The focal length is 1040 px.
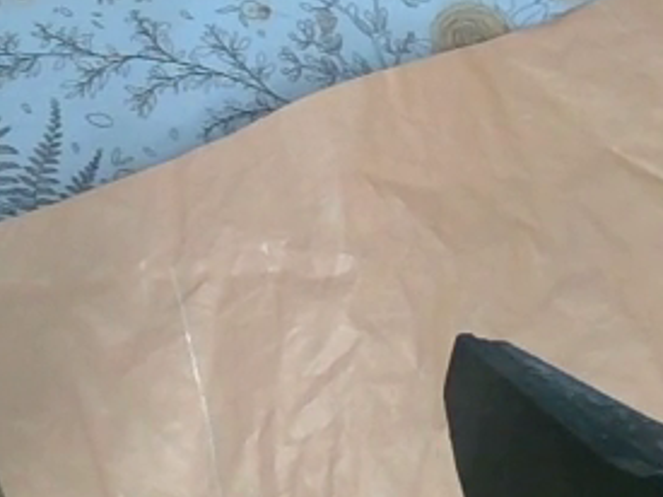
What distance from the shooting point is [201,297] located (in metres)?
0.38

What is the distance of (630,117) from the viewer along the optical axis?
0.46 metres

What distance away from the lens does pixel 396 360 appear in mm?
389

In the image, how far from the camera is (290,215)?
0.39 meters

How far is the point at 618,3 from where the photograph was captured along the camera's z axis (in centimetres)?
47.5

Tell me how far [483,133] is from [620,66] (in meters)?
0.08

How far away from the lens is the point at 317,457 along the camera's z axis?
1.223 ft

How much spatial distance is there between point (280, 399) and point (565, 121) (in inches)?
6.82

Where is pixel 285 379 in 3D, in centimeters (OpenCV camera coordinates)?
(-1.8, 4.7, 37.5)

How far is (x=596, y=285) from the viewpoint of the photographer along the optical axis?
1.402ft

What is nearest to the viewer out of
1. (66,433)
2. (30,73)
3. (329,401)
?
(66,433)

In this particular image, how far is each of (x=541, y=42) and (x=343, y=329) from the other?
0.532ft

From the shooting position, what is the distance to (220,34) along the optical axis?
42.7 cm

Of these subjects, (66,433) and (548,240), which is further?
(548,240)

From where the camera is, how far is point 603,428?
11.0 centimetres

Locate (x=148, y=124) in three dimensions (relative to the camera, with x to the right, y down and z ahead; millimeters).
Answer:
(-74, -50, 408)

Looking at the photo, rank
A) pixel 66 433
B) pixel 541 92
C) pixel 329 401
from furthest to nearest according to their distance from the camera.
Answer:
pixel 541 92
pixel 329 401
pixel 66 433

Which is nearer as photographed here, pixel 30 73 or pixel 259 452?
pixel 259 452

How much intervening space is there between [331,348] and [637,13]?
21.3 centimetres

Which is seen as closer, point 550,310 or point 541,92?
point 550,310

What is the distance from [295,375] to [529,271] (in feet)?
0.34

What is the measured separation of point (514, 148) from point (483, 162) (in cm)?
1.7

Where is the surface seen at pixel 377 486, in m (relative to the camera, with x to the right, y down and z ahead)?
(0.015, 0.084, 0.376)
